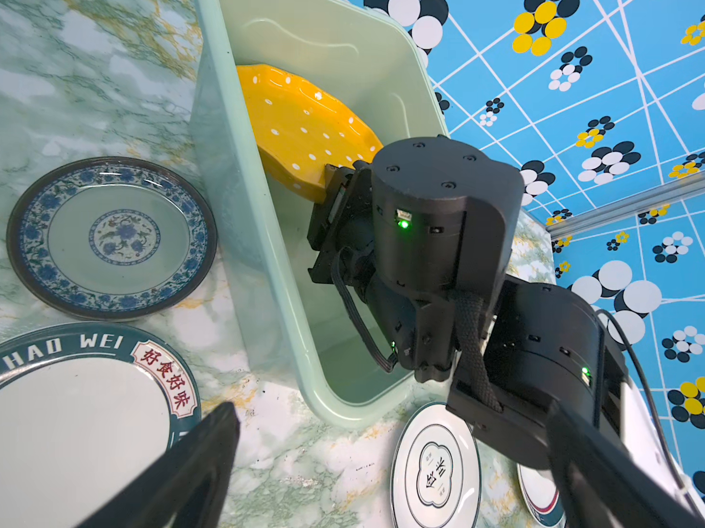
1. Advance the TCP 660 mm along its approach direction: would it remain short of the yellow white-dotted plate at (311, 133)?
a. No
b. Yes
a
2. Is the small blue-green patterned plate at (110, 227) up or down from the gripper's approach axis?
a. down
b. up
a
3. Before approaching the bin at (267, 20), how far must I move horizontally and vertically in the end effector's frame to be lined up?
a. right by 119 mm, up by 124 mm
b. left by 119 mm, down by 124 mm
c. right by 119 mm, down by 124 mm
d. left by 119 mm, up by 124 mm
d
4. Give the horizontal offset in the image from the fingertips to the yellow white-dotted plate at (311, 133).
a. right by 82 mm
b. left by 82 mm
b
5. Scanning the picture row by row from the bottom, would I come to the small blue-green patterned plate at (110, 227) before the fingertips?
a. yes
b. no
b
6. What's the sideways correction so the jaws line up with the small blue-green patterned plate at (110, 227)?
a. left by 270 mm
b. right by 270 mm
a
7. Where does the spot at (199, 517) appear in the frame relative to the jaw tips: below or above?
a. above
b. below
b
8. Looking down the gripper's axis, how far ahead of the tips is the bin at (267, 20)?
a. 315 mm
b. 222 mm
a
